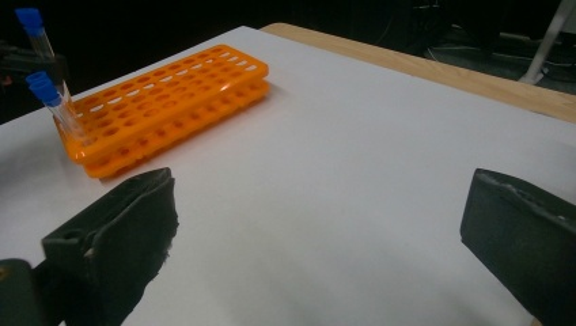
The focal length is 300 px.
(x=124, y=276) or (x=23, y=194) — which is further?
(x=23, y=194)

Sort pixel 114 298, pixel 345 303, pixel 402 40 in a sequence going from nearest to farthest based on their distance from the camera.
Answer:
pixel 114 298, pixel 345 303, pixel 402 40

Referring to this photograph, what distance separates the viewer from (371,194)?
268 mm

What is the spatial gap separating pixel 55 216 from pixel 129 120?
0.121m

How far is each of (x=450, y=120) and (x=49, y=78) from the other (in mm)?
415

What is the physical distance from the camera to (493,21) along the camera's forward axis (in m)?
1.362

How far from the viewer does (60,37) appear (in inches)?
33.85

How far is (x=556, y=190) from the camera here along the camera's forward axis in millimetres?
249

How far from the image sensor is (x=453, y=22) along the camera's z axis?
6.135 feet

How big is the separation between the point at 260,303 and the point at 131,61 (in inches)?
42.64

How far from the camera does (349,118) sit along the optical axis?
35.6 cm

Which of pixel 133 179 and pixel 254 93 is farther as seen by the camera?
pixel 254 93

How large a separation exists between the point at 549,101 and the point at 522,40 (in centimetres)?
186.4

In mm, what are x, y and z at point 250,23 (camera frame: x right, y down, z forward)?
(-178, -672, 1425)

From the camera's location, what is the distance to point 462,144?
0.302 metres

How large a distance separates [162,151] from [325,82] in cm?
23.9

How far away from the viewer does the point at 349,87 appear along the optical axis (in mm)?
407

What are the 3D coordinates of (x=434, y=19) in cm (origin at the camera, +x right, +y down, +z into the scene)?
(85.1, -83.0, 170.3)

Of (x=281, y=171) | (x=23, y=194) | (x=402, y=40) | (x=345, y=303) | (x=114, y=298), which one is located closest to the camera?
(x=114, y=298)

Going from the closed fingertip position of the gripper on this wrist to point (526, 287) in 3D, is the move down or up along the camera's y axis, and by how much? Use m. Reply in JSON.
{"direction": "down", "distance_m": 0.022}

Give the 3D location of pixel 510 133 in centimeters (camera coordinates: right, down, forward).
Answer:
(23.1, -3.0, 30.4)

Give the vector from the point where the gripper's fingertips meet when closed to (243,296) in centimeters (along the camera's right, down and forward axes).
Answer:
(-4.1, 9.1, 10.2)

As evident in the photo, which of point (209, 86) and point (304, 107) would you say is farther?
point (304, 107)

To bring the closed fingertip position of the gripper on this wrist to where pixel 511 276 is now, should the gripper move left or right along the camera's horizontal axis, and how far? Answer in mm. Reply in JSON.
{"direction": "right", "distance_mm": 45}

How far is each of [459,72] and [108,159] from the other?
1.598 feet

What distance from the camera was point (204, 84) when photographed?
1.186 feet

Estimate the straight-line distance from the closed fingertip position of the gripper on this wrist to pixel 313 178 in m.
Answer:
0.180
